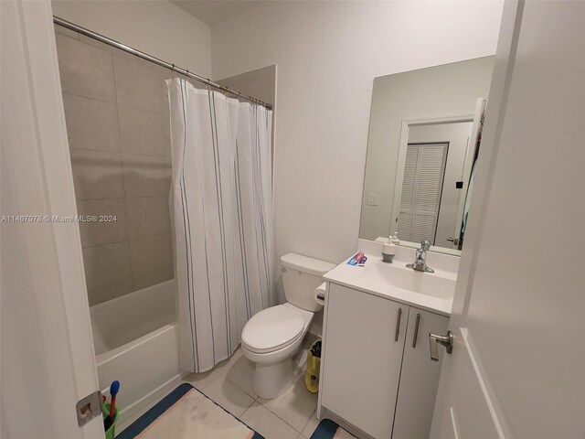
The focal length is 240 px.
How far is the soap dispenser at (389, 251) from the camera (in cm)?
143.3
